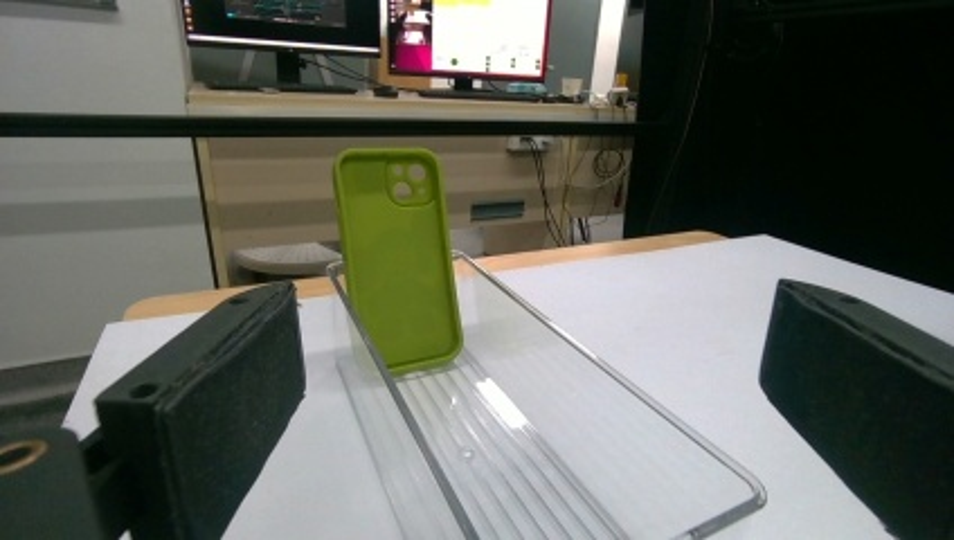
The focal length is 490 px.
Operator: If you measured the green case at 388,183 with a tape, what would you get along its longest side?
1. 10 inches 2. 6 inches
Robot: 2
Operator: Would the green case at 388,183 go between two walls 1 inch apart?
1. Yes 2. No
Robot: 2
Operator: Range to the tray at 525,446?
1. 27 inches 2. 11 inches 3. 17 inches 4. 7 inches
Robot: 2
